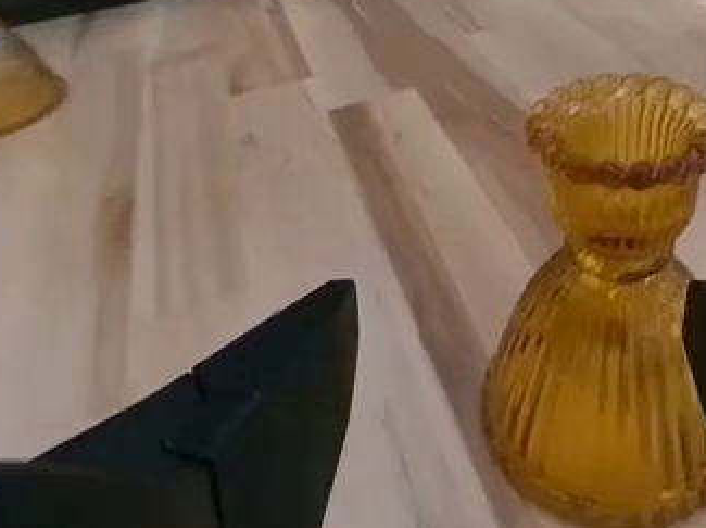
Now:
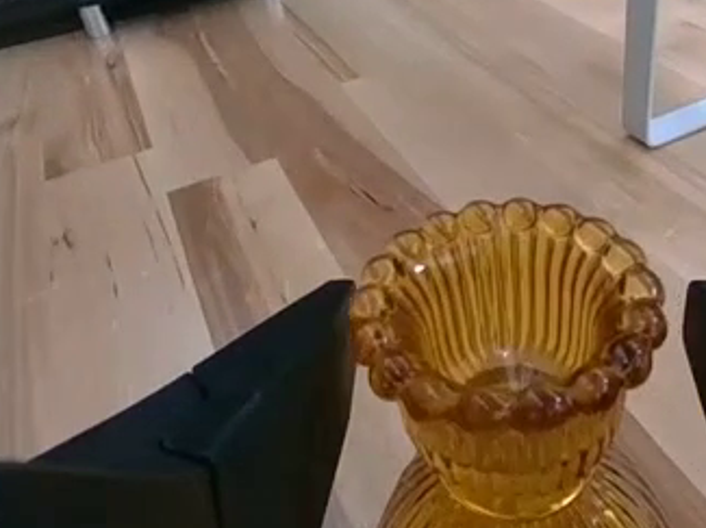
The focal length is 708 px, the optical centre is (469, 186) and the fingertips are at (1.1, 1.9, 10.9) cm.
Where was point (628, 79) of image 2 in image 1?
out of view
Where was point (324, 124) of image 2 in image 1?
[454, 65]
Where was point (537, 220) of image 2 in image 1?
[647, 87]
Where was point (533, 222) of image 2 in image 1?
[644, 88]
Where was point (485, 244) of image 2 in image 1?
[613, 103]
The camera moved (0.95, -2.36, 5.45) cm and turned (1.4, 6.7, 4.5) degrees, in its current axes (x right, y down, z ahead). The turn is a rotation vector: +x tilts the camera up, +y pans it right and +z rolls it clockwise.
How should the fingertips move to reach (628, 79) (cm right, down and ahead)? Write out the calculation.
In image 1: out of view, so can't triangulate
Estimated depth ~ 26.5 cm
Right of the camera = (x - centre x) * depth / focal length = (628 - 469) * 26.5 / 708 = 6.0 cm
Down from the camera = (y - centre y) * depth / focal length = (79 - 186) * 26.5 / 708 = -4.0 cm
From the fingertips = (right, down, depth) - fingertips = (6.0, -4.0, 26.5) - (1.1, 1.9, 10.9) = (4.9, -5.9, 15.6) cm
Between the fingers? no
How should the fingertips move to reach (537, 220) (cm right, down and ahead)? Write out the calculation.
In image 1: (647, 87)
Lens distortion: small
Corrected for the turn = (647, 87) rotated by (-1.4, -6.7, -4.5) degrees = (553, 96)
Parallax in y = 96 - 220 = -124 px
Pixels from centre = 96 - 186 = -90 px
Depth = (focal length * move down - pixels from centre * move ahead) / parallax = (708 * (-2.36) - (-90) * 5.45) / (-124) = (-1670.88 - (-490.5)) / (-124) = -1180.38 / (-124) = 9.5 cm
Right of the camera = (x - centre x) * depth / focal length = (537 - 469) * 9.5 / 708 = 0.9 cm
Down from the camera = (y - centre y) * depth / focal length = (220 - 186) * 9.5 / 708 = 0.5 cm
From the fingertips = (right, down, depth) - fingertips = (0.9, 0.5, 9.5) - (1.1, 1.9, 10.9) = (-0.2, -1.4, -1.4) cm
Between the fingers? maybe
